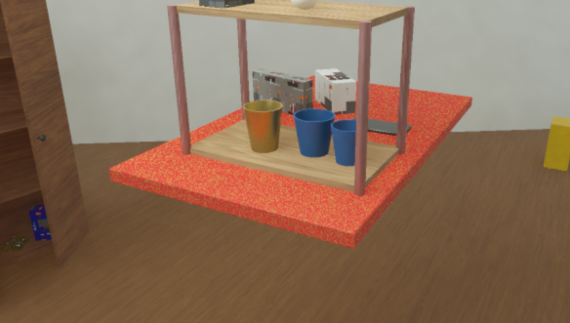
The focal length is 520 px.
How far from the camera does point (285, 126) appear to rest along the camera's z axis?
4.077ft

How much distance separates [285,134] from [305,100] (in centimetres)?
16.5

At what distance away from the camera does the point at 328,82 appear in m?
1.355

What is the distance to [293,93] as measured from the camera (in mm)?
1334

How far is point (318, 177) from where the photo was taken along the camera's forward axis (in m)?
0.980

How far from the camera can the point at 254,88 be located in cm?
143.0

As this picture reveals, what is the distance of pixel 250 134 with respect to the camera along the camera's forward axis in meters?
1.085

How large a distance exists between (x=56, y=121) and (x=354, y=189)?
5.953 feet

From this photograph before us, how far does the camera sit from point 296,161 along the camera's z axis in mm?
1050

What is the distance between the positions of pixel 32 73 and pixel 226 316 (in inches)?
48.58

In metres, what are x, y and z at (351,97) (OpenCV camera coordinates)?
(0.175, -0.168, 1.346)

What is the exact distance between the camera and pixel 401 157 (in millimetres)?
1089

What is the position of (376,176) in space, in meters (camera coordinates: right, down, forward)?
(0.178, 0.028, 1.004)

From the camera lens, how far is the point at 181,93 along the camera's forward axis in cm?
107.4

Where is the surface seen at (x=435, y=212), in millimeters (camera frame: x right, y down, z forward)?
(817, 275, 2777)
